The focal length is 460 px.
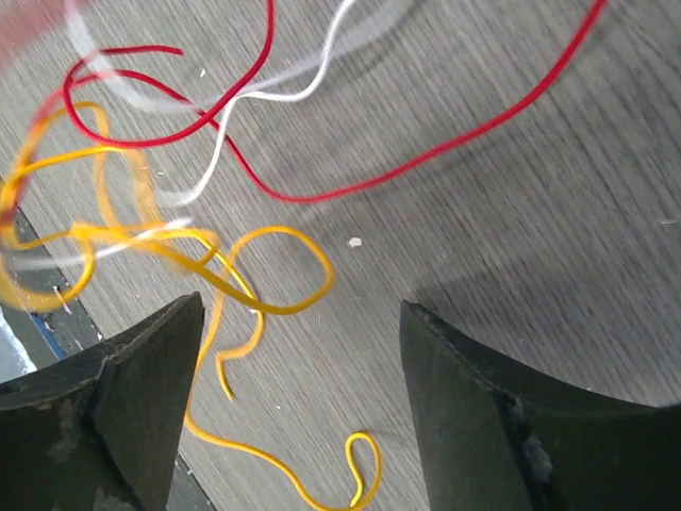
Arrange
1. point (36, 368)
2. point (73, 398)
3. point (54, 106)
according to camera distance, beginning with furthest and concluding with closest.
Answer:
point (36, 368), point (54, 106), point (73, 398)

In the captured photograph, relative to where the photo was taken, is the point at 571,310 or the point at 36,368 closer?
the point at 571,310

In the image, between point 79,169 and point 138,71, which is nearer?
point 138,71

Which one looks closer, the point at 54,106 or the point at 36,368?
the point at 54,106

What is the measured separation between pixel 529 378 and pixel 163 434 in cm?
8.5

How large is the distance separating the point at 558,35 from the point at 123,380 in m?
0.121

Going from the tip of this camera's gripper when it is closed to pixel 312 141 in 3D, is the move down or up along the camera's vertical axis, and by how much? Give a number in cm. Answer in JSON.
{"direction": "up", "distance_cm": 5.5}

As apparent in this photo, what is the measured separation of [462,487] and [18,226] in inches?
11.40

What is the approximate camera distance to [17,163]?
0.243 meters

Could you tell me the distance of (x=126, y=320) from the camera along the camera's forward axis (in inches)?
9.73

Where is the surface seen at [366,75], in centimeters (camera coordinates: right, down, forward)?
(0.7, -5.2, 13.4)

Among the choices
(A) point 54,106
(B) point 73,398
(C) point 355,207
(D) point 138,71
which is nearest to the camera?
(B) point 73,398

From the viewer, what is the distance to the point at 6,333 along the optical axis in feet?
1.088

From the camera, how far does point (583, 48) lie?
108mm

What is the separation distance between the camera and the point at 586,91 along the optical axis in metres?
0.111

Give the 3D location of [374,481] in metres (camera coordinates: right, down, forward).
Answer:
(0.014, 0.097, 0.198)

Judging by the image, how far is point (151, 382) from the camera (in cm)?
10.1

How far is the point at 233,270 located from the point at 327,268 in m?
0.046

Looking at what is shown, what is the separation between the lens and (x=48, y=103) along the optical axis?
0.210 metres

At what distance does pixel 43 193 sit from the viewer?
0.241m

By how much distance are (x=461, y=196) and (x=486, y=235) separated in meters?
0.013

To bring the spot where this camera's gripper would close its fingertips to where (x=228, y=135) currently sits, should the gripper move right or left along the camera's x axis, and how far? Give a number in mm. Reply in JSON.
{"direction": "left", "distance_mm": 27}

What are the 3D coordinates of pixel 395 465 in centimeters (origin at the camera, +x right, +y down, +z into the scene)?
(2.2, 8.6, 18.8)

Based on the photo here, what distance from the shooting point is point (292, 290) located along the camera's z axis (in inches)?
7.05

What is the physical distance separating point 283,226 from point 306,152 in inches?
1.19

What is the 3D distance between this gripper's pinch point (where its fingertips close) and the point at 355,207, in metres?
0.038

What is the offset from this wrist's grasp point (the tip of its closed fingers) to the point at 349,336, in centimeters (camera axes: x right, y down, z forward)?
(1.7, 1.3, 2.5)
